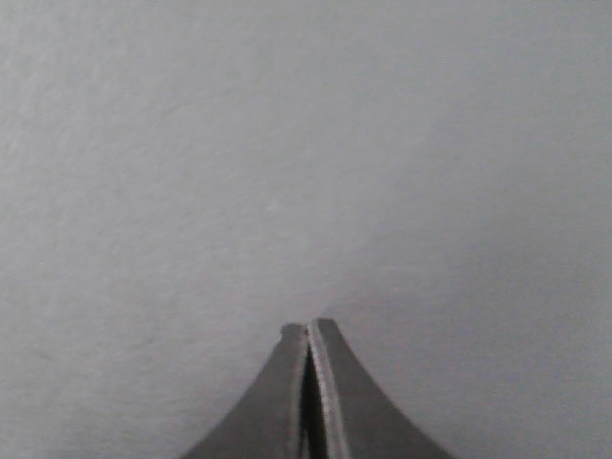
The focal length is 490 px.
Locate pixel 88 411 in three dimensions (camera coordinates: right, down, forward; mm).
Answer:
(-59, 49, 134)

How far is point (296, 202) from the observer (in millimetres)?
149

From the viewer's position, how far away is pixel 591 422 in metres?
0.172

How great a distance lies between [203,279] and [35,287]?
43 mm

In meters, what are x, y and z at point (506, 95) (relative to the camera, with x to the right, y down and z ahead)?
(0.070, -0.047, 0.172)

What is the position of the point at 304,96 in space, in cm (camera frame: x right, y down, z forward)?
(-0.1, -4.1, 15.2)

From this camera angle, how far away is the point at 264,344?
0.473 feet

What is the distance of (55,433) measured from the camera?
0.431 feet

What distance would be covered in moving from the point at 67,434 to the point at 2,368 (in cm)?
2.4

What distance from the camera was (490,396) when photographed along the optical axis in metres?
0.163

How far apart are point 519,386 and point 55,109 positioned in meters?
0.166

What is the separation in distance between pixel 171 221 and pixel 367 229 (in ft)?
0.195

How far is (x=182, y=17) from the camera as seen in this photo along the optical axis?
144mm

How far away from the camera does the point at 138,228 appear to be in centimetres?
13.7

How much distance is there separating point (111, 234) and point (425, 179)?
9.8 centimetres

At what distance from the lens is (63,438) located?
13.2cm

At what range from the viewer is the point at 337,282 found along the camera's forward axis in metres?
0.150

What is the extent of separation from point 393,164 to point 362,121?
0.017 metres
